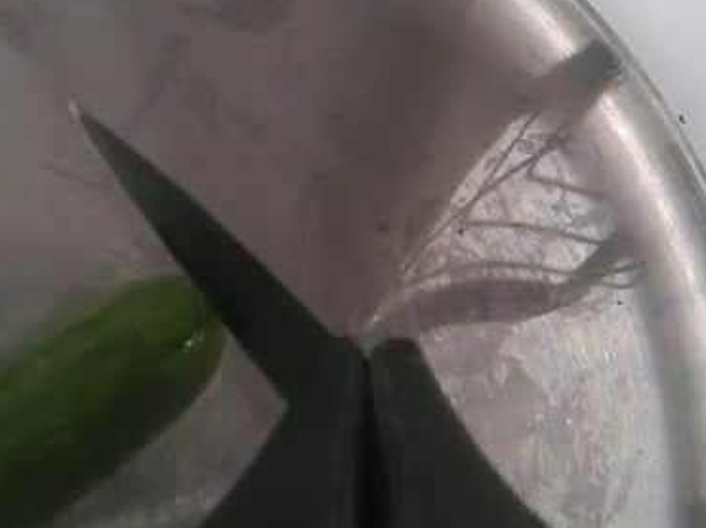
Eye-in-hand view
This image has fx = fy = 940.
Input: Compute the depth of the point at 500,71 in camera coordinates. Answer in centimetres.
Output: 23 cm.
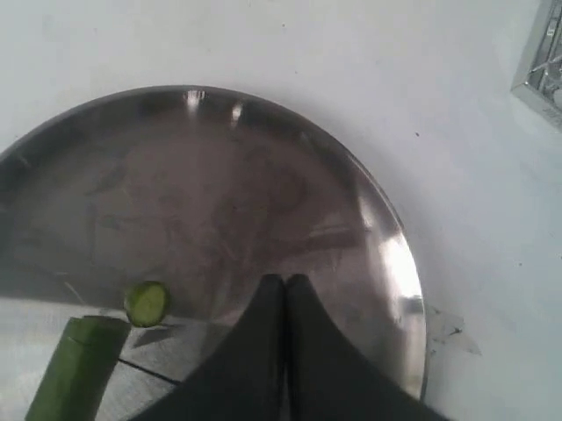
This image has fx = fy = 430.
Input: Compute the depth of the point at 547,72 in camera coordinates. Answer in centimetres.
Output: 36 cm.
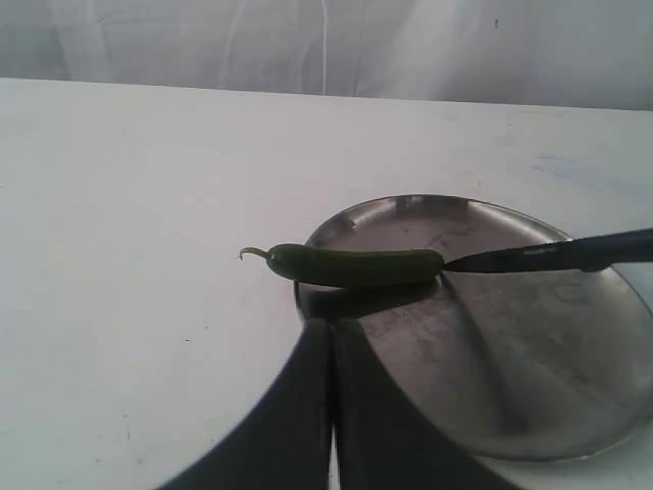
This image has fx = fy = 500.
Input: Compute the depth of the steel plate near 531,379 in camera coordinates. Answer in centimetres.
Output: 32 cm.
